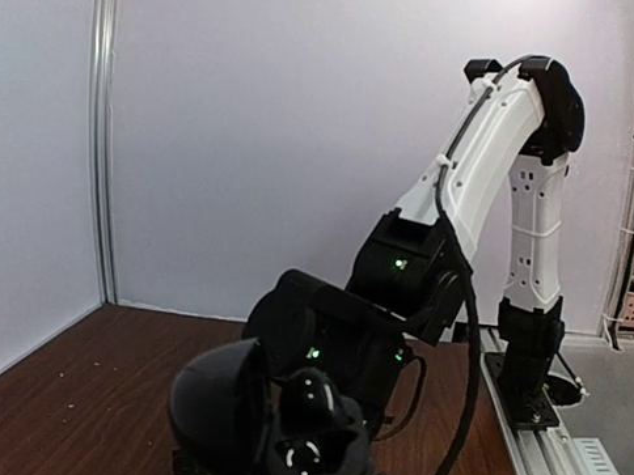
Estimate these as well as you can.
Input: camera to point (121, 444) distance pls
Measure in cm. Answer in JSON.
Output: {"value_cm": 42.2}
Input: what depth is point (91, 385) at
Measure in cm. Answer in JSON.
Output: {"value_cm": 52.8}
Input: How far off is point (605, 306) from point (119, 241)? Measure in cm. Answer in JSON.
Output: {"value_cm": 97.4}
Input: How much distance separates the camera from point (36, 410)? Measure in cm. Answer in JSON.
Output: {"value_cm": 45.4}
